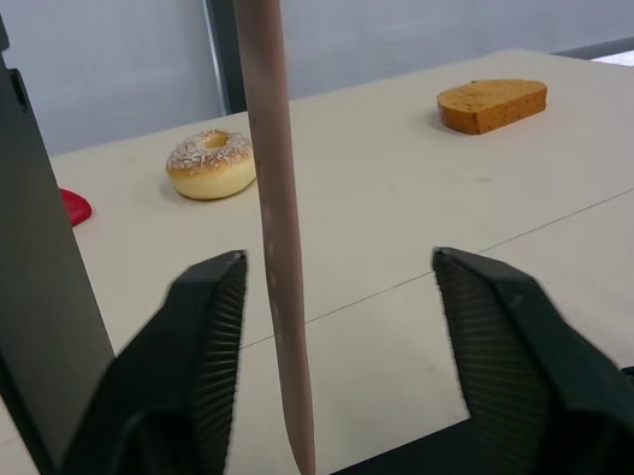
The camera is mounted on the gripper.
(1) What's the camera's distance to the surface at (628, 34)?
Solution: Close to 102.1 cm.
(2) Depth to the surface at (203, 318), please.
Solution: The depth is 6.8 cm.
(3) Need the farther of the surface at (629, 224) and the surface at (381, 392) from the camera.
Solution: Farther: the surface at (629, 224)
(4) Looking at this photo, would you say the surface at (490, 278) is nearer to the camera than the surface at (355, 48)? Write 1 for yes and 0 for no.
Solution: 1
(5) What's the range from the camera to the surface at (279, 306)?
Solution: Estimated at 9.0 cm.
(6) Using depth, how far is the surface at (381, 392) from the surface at (355, 48)?
Solution: Close to 70.2 cm.
(7) Give an estimate of the distance between the surface at (628, 34) and the surface at (279, 306).
Solution: approx 124.8 cm
